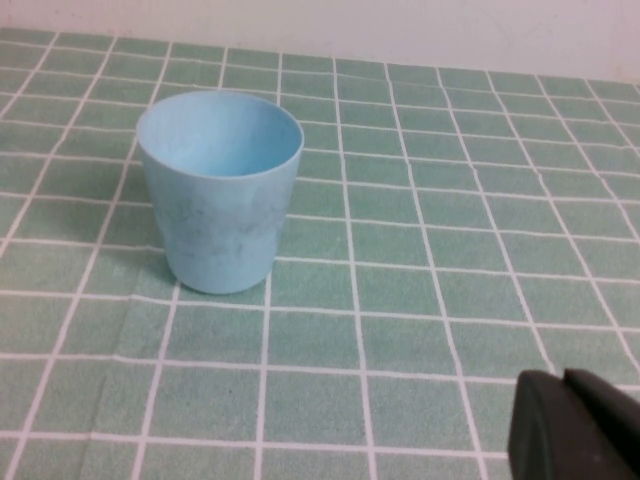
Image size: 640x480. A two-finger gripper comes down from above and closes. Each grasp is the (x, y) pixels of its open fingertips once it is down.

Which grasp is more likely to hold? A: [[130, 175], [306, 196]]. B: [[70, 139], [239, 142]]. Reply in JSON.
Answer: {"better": "A", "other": "finger_hits_object"}

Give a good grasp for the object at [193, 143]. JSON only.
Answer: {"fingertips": [[131, 177], [307, 184]]}

